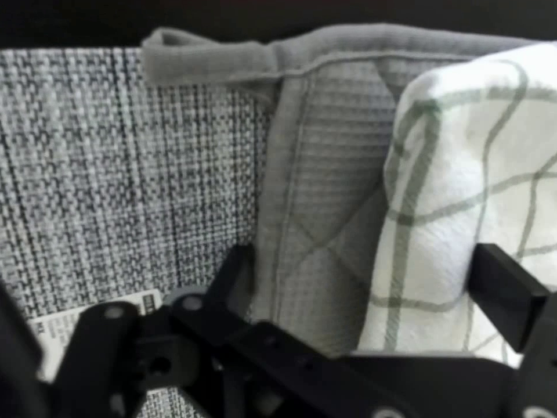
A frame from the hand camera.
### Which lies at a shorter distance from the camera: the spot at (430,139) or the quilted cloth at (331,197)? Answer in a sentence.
Checking the spot at (430,139) against the quilted cloth at (331,197), the one with less depth is the spot at (430,139).

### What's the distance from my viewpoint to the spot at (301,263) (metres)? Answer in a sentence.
The estimated depth of the spot at (301,263) from the camera is 0.169 m.

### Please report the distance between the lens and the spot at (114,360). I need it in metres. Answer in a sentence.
The z-distance from the camera to the spot at (114,360) is 0.091 m.

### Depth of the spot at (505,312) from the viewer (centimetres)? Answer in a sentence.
In camera coordinates, the spot at (505,312) has a depth of 13.7 cm.

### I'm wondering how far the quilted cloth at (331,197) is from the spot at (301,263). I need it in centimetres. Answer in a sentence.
The distance of the spot at (301,263) from the quilted cloth at (331,197) is about 2.9 cm.

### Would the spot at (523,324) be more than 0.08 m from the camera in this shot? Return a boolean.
True

